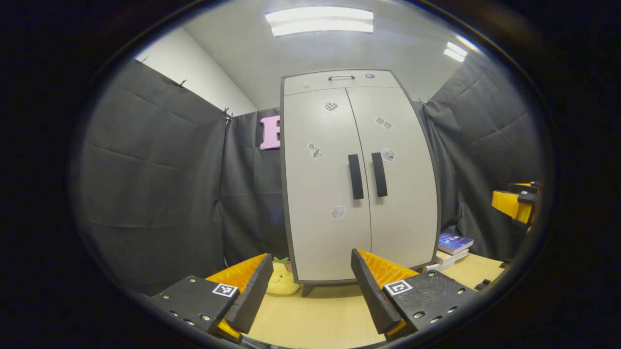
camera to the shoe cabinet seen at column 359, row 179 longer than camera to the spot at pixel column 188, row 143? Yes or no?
No.
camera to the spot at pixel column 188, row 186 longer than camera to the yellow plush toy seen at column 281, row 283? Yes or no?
Yes.
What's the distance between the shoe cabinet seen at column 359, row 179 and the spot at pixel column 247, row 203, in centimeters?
96.9
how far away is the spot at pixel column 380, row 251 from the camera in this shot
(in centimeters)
41.8
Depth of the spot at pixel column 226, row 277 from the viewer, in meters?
0.082
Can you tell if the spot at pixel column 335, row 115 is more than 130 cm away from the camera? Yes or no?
No.
